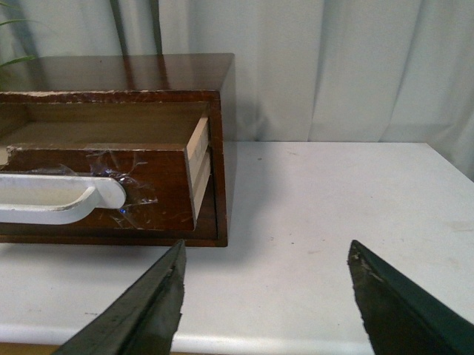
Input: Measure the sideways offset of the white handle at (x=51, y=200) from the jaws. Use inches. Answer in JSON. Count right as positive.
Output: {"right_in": -6.4}
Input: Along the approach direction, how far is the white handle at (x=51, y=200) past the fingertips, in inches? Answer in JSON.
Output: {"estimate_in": 4.9}
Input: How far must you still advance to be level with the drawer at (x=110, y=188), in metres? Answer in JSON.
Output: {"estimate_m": 0.123}
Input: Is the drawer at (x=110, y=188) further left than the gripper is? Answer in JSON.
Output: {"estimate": true}
